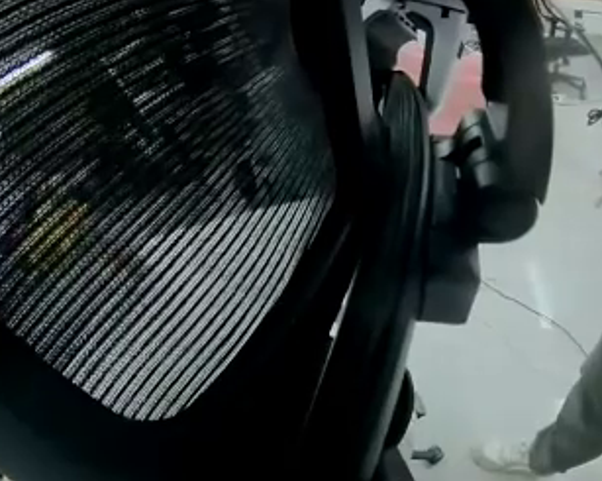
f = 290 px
Farther one, pixel 530,289 or pixel 467,458? -> pixel 530,289
Work out how far pixel 450,434 is from the camera's viewpoint. Answer in meters. -> ~0.786 m
Work out how far pixel 536,315 is from the camera's viewpoint. Answer in meters. -> ~1.049 m
So is pixel 553,309 further from the camera than 2 m, would you say? Reply YES or NO. -> NO
Would you say pixel 516,299 or pixel 559,399 is farther from the camera? -> pixel 516,299
how far is it pixel 530,289 to pixel 516,299
Answer in meters. -> ~0.095 m
